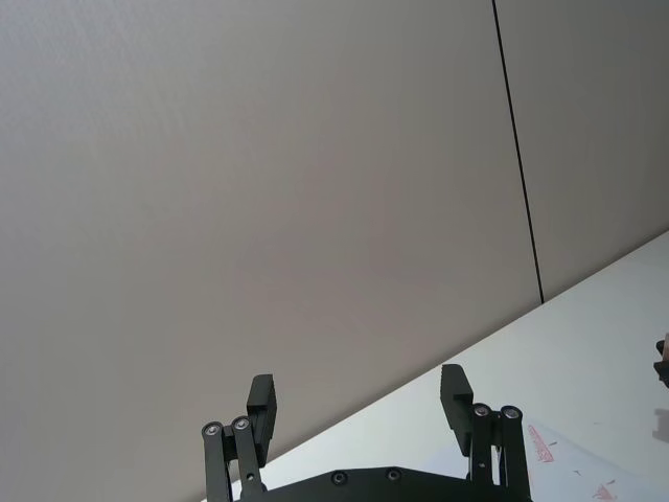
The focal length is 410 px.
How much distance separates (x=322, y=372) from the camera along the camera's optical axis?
1.335 ft

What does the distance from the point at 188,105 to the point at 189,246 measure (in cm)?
11.3

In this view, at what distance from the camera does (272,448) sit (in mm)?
392

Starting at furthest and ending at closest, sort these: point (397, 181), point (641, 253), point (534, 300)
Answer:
point (641, 253)
point (534, 300)
point (397, 181)

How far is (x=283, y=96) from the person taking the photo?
0.355 metres

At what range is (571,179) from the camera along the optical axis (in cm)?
51.2

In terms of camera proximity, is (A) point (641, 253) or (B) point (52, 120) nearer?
(B) point (52, 120)

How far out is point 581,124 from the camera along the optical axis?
506mm

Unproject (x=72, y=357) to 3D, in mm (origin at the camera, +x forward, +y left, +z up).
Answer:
(317, 205, -87)

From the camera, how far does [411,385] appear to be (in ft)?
1.420

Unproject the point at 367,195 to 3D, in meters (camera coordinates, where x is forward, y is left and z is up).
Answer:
(0.401, -0.030, 0.048)

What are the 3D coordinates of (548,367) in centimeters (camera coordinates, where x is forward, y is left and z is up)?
(40.5, -21.0, -12.2)

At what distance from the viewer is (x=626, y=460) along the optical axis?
29.8cm

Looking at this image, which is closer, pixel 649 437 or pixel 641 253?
pixel 649 437

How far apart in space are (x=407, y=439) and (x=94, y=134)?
35.9cm

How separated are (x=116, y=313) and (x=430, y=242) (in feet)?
0.993

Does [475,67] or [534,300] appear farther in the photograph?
[534,300]

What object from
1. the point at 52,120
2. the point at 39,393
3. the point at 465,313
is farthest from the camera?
the point at 465,313

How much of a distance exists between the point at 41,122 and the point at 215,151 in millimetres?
121

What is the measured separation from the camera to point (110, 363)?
32.8 centimetres

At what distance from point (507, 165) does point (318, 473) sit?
374mm

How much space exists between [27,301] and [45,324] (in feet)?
0.069

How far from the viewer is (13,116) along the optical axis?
0.281 metres
